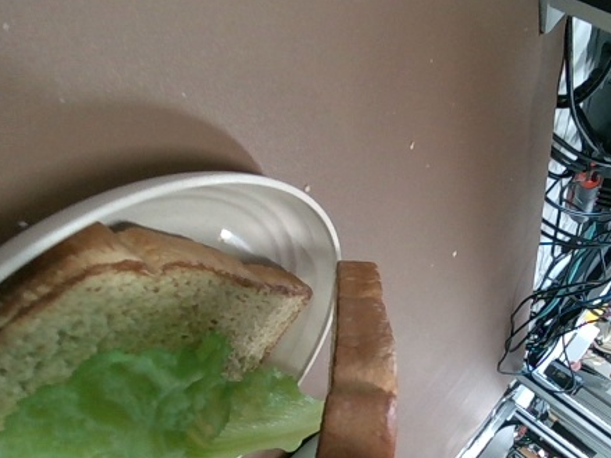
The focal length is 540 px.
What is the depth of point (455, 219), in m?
0.43
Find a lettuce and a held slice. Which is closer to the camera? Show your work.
Lettuce: at (103, 446), depth ≈ 18.3 cm
Held slice: at (361, 405), depth ≈ 12.3 cm
Compare the depths: 12.3 < 18.3
Answer: held slice
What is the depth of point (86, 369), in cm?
17.4
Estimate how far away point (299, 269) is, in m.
0.27
